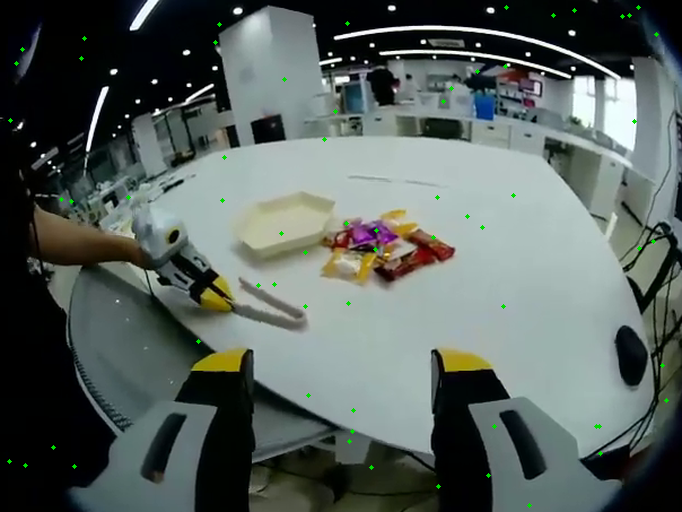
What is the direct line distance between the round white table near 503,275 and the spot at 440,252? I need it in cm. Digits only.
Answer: 10.7
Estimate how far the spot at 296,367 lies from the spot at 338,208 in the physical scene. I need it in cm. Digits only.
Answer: 36.1
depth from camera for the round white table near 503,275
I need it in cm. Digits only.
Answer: 29.8
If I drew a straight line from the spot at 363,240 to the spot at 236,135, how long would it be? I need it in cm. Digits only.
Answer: 379.7
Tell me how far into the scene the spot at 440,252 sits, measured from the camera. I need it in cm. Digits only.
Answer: 34.5
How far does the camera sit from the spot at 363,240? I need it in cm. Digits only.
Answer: 39.0
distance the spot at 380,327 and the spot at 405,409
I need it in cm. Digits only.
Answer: 10.5
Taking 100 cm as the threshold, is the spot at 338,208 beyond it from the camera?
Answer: No.
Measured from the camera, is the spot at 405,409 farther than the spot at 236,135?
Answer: No.
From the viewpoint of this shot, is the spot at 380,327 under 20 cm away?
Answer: No.
